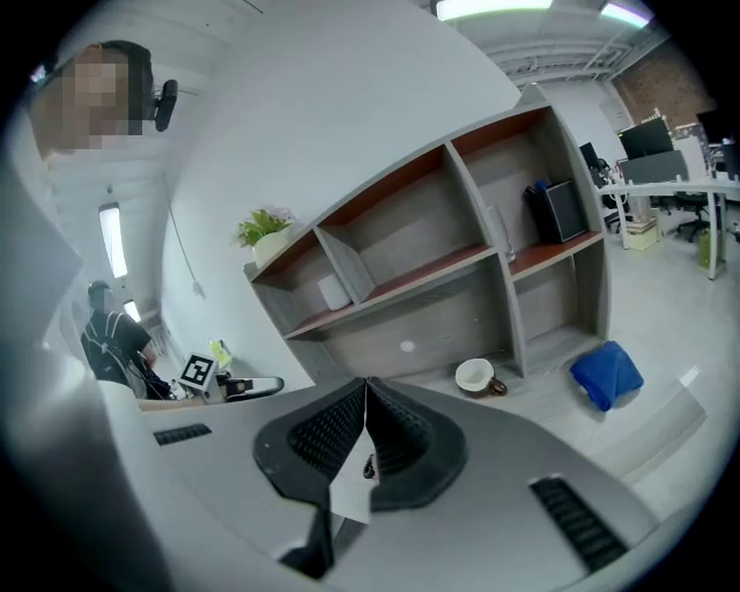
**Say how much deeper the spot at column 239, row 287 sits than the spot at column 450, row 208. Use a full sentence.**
The camera's distance to the spot at column 239, row 287 is greater than its distance to the spot at column 450, row 208 by 0.437 meters.

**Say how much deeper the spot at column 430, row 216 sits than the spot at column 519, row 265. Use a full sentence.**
The camera's distance to the spot at column 430, row 216 is greater than its distance to the spot at column 519, row 265 by 0.111 meters.

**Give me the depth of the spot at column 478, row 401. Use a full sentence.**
The camera is separated from the spot at column 478, row 401 by 0.347 meters.

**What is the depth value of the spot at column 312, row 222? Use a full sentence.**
The picture puts the spot at column 312, row 222 at a depth of 0.355 meters.

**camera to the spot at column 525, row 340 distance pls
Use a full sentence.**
As far as I can tell, the spot at column 525, row 340 is 0.407 meters from the camera.

